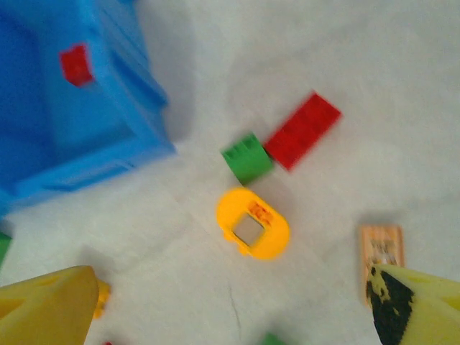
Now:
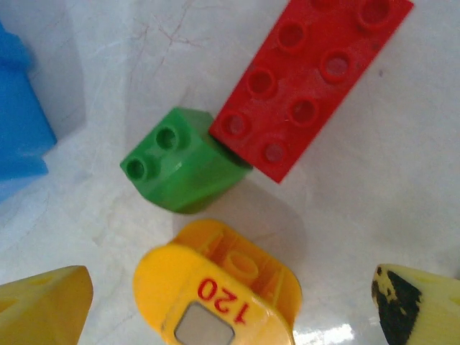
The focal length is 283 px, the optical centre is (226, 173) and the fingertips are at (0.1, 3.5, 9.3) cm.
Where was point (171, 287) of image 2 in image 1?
[235, 206]
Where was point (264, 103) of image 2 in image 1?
[288, 137]
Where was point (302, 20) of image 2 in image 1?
[306, 111]
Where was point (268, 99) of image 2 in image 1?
[290, 136]
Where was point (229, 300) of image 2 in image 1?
[263, 212]
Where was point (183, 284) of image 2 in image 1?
[241, 205]
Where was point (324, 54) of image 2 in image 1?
[311, 124]
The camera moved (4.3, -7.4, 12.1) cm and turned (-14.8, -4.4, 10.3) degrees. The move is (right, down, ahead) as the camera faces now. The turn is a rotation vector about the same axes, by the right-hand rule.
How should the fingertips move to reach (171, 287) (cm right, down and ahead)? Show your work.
Match in image 1: (235, 206)
Lens distortion: small
Without the rotation = (235, 206) rotated by (14.8, 4.4, -10.3) degrees = (256, 129)
Parallax in y = 129 - 287 = -158 px
Pixels from centre = 129 - 173 = -44 px
Depth = (focal length · move down - pixels from centre · move ahead) / parallax = (283 · (-7.4) - (-44) · 12.1) / (-158) = (-2094.2 - (-532.4)) / (-158) = -1561.8 / (-158) = 9.9 cm
Right of the camera = (x - centre x) · depth / focal length = (171 - 226) · 9.9 / 283 = -1.9 cm
Down from the camera = (y - centre y) · depth / focal length = (287 - 173) · 9.9 / 283 = 4.0 cm
From the fingertips = (right, down, depth) - fingertips = (-1.9, 4.0, 9.9) - (0.1, 3.5, 9.3) = (-2.0, 0.5, 0.6) cm
Between the fingers? maybe
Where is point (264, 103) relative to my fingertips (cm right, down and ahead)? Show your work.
Match in image 1: (288, 137)
Lens distortion: small
Without the rotation = (288, 137) rotated by (14.8, 4.4, -10.3) degrees = (302, 43)
Parallax in y = 43 - 103 = -60 px
Pixels from centre = 43 - 173 = -130 px
Depth = (focal length · move down - pixels from centre · move ahead) / parallax = (283 · (-7.4) - (-130) · 12.1) / (-60) = (-2094.2 - (-1573)) / (-60) = -521.2 / (-60) = 8.7 cm
Right of the camera = (x - centre x) · depth / focal length = (264 - 226) · 8.7 / 283 = 1.2 cm
Down from the camera = (y - centre y) · depth / focal length = (103 - 173) · 8.7 / 283 = -2.2 cm
From the fingertips = (right, down, depth) - fingertips = (1.2, -2.2, 8.7) - (0.1, 3.5, 9.3) = (1.1, -5.7, -0.6) cm
Between the fingers? no
